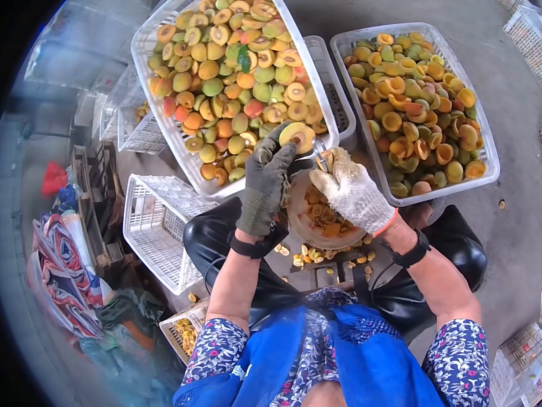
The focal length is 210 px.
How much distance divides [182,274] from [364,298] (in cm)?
65.0

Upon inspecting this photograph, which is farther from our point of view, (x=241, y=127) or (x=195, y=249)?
(x=241, y=127)

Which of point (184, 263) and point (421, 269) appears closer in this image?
point (421, 269)

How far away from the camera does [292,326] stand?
0.262 m

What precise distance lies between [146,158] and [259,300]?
1.313 metres

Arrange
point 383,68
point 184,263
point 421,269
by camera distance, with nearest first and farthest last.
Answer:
point 421,269, point 383,68, point 184,263

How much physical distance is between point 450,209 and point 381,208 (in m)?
0.372

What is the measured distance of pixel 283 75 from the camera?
1.337 feet

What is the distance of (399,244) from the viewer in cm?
24.0

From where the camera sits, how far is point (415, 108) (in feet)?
1.077

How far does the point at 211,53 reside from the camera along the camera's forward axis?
0.376m

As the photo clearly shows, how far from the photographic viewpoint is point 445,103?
33.1cm

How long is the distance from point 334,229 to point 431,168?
0.379m

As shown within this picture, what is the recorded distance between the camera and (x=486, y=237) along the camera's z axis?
46.3 centimetres

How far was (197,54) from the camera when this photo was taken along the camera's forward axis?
0.370 metres

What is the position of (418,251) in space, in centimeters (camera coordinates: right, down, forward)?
(20.3, 6.7, 23.1)

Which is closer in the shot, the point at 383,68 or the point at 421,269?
the point at 421,269

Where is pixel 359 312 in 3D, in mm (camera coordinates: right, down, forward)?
(151, 195, 310)

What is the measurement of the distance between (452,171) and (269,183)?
0.446 m

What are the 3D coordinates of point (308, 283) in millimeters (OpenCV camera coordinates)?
(134, 302, 738)

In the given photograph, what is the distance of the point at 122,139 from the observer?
3.272ft

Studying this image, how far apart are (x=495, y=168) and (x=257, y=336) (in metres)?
0.654

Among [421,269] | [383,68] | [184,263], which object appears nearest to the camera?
[421,269]
